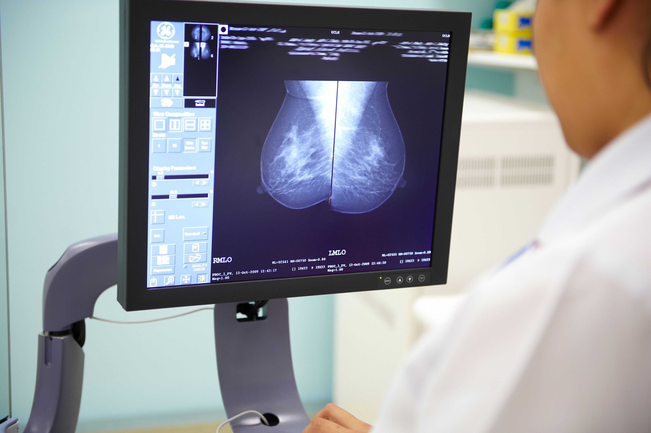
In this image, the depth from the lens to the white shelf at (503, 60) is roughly 7.6 feet.
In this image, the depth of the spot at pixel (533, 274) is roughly 2.8 feet.
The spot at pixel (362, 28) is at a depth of 4.1 feet.
